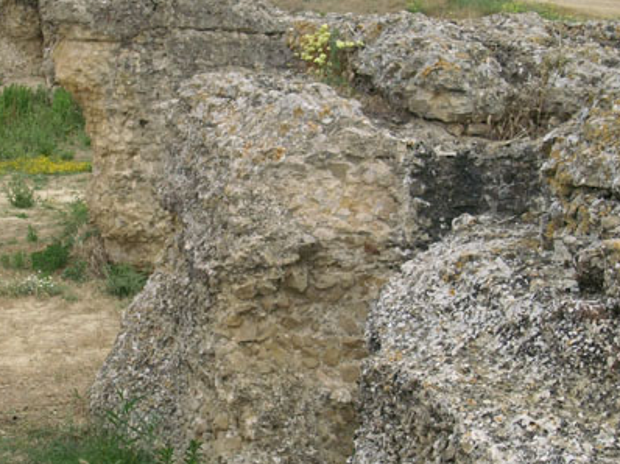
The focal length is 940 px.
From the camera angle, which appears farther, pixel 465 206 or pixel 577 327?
pixel 465 206

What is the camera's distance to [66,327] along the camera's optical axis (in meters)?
6.61

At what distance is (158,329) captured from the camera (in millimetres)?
4623

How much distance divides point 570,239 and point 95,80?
5.20 m

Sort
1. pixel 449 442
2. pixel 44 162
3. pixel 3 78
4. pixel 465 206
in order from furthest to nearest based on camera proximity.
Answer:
pixel 3 78, pixel 44 162, pixel 465 206, pixel 449 442

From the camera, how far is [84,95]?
24.4 feet

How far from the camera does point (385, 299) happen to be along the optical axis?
3.33 meters

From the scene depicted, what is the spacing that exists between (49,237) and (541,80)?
17.1 feet

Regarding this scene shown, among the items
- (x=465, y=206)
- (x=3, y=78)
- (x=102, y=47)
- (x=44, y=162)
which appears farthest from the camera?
(x=3, y=78)

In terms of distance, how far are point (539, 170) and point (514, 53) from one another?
1665 millimetres

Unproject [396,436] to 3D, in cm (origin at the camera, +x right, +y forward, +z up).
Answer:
(25, 279, -60)

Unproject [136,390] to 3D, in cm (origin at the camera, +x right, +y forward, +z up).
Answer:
(-85, 455, -77)

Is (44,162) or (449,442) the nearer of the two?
(449,442)

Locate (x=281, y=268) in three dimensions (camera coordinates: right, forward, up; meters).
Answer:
(-0.12, 3.72, -0.14)

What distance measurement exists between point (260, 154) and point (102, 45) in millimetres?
3841

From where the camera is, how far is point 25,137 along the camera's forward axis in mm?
12095

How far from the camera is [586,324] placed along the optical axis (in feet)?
8.60

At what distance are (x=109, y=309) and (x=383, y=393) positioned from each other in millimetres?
4471

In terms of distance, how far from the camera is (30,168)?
11.0 m

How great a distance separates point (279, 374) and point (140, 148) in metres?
4.12

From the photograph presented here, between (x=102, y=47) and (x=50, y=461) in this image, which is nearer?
(x=50, y=461)

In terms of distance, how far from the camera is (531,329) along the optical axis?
2730 millimetres

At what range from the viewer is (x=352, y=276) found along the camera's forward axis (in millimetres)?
3788
